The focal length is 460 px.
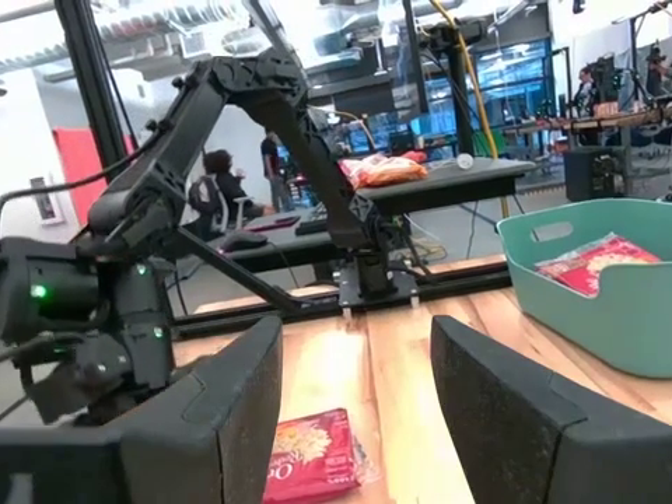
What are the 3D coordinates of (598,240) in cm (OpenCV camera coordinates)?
(35.5, -1.6, 62.4)

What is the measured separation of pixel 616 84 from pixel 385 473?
4.67 meters

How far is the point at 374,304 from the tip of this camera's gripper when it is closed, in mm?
602

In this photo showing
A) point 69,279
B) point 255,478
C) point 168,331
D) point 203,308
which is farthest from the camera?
point 203,308

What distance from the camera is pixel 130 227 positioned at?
0.38 m

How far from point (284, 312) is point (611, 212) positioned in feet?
1.60

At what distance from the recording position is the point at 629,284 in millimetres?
392

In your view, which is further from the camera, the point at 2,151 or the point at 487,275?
the point at 2,151

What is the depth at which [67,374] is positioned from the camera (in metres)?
0.33

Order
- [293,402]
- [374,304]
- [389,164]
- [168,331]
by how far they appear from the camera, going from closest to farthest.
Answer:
[168,331] < [293,402] < [374,304] < [389,164]

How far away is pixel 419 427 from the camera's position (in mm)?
415

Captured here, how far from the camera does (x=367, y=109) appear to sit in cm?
469.0

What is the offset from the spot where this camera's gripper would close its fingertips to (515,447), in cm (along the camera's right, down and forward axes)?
(2.1, 1.1, -3.9)

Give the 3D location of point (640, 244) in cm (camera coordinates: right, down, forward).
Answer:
(37.1, -0.9, 56.2)

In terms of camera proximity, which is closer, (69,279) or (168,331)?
(69,279)

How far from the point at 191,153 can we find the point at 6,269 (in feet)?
0.63

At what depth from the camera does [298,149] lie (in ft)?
2.01

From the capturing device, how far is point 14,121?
14.083ft

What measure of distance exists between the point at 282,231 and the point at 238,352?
1.08m

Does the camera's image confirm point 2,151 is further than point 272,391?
Yes

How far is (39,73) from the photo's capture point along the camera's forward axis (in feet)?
14.16

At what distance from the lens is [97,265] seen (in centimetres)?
38.1

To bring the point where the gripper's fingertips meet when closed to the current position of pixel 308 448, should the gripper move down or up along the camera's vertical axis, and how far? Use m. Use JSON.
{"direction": "down", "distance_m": 0.160}

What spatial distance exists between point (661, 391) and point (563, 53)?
5.25 metres

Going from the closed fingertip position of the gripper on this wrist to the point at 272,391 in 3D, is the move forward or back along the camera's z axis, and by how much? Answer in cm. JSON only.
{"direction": "back", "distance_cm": 2.1}

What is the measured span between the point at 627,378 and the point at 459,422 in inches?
16.88

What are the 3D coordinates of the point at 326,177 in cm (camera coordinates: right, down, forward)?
(-1.4, -10.6, 64.2)
